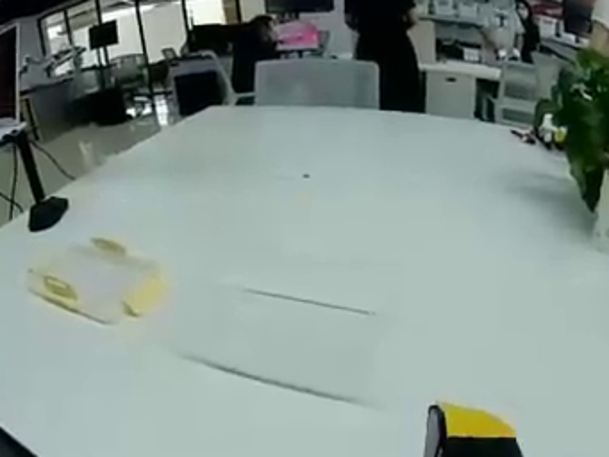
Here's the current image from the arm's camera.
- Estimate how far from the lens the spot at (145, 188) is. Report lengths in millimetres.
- About 668 mm.
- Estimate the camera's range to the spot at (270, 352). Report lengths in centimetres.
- I'd say 33.5 cm.
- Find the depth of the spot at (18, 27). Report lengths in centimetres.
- It's about 55.4 cm away.
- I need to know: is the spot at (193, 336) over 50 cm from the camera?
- no
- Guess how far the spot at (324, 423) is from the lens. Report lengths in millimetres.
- 271 mm from the camera.
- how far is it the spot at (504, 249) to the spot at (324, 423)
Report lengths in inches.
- My estimate is 14.0 in.
